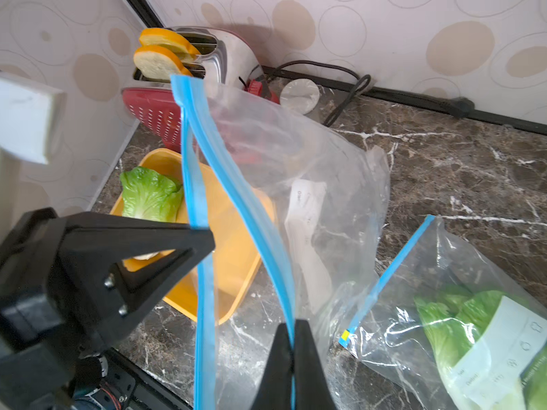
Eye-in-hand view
The camera is separated from the spot at pixel (55, 231) by 139 mm.
The straight-line distance between the spot at pixel (165, 361) and the spot at pixel (333, 99) is 653 mm.
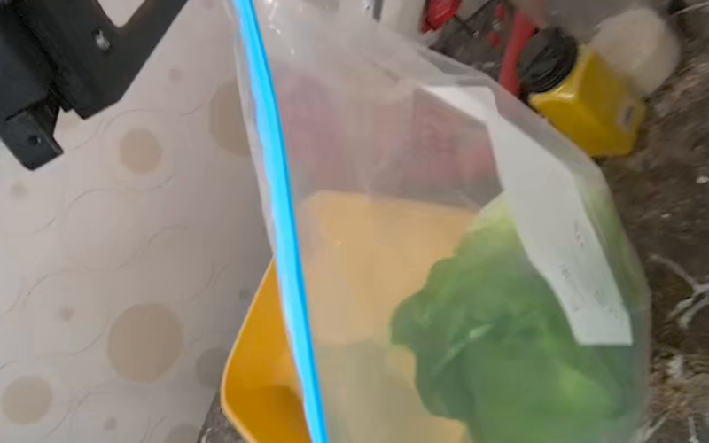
The camera is separated from the spot at pixel (100, 241) by 793 mm.
The straight-line distance between the spot at pixel (100, 241) and the spot at pixel (238, 14) is 750 mm.
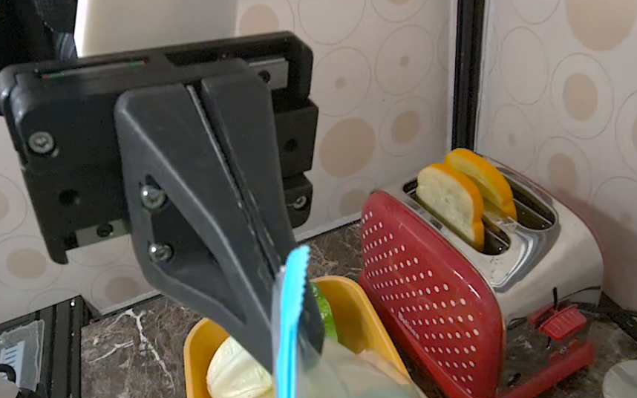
The camera is separated from the spot at pixel (520, 184) by 584 mm.
The straight-line distance between the spot at pixel (18, 353) and the spot at pixel (46, 270) is 130 mm.
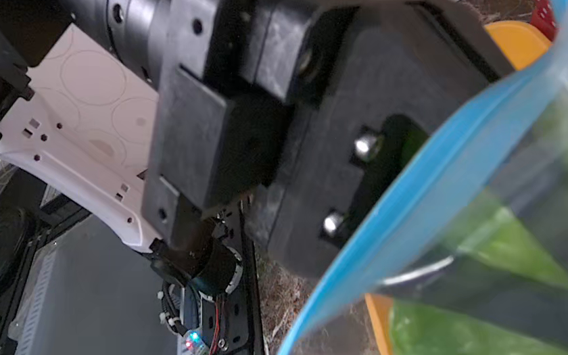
The camera is separated from the spot at pixel (95, 319) by 742 mm.
The straight-line distance between the spot at pixel (230, 154) and the spot at pixel (36, 311) is 907 mm.
